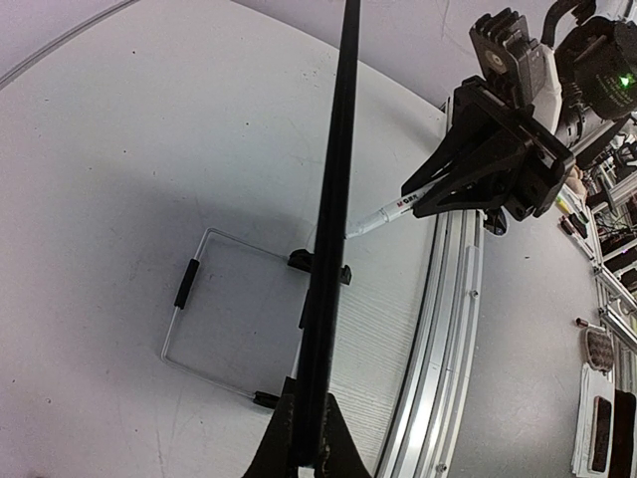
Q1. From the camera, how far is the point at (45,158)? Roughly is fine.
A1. 0.33 m

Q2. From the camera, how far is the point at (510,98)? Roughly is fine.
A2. 0.16 m

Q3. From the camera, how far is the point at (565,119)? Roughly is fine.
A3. 0.19 m

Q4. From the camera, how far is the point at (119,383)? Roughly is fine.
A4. 0.26 m

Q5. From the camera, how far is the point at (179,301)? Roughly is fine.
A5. 0.32 m

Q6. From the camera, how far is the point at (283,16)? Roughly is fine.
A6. 0.65 m

